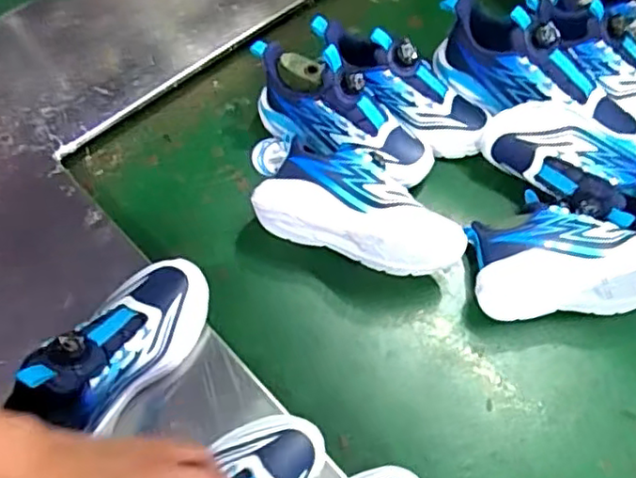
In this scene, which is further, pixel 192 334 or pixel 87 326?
pixel 192 334

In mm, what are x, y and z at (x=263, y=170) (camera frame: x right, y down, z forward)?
(-67, -84, 788)

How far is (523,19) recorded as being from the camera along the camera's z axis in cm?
71.5

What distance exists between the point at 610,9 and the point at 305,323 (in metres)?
0.540

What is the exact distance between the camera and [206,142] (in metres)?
0.791

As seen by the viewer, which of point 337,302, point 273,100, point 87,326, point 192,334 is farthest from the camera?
point 273,100

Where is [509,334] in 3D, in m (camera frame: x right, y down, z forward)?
(0.209, 0.104, 0.681)

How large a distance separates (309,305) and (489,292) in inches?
7.66

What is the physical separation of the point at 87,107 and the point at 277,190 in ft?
0.872

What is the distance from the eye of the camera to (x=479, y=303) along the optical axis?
670mm

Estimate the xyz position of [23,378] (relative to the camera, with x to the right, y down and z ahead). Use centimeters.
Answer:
(-22.3, 10.6, 49.0)

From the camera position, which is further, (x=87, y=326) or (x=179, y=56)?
(x=179, y=56)

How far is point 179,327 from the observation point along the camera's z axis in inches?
23.55

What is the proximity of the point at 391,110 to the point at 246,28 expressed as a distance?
0.775 ft

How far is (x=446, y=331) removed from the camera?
680mm

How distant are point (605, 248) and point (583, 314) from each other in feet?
0.278

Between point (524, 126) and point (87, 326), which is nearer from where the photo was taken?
point (87, 326)

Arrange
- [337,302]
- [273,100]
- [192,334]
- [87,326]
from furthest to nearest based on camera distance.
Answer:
[273,100] → [337,302] → [192,334] → [87,326]

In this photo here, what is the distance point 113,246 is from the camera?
0.673m

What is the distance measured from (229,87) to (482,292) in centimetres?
42.4

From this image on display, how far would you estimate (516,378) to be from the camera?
65.7cm

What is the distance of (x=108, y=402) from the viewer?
0.539 metres

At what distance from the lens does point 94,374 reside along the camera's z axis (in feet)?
1.693
